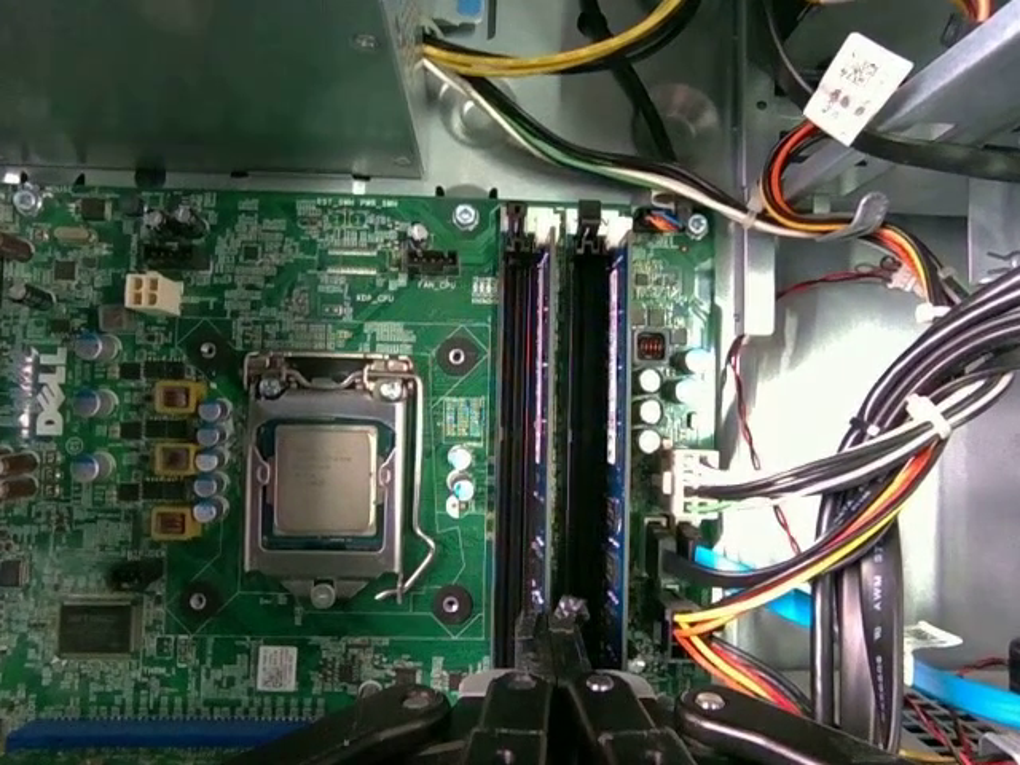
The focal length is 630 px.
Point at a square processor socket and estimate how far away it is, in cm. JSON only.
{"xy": [327, 462], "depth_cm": 18.5}
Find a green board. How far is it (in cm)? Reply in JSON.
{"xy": [306, 274], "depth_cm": 19.3}
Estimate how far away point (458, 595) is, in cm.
19.0
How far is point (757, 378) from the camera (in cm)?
21.2
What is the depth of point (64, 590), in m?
0.185
